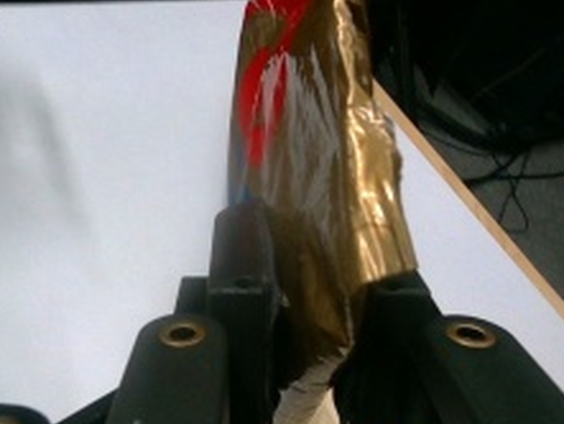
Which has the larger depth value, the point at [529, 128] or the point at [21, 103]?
The point at [529, 128] is the farther one.
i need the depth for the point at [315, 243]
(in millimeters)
Its depth is about 85 millimeters.
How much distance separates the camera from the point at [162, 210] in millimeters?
That's 460 millimeters.
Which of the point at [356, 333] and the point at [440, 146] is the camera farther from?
I'd go with the point at [440, 146].
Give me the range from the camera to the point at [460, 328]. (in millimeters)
It's 77 millimeters away.
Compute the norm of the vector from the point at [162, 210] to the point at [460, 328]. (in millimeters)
It's about 403 millimeters.
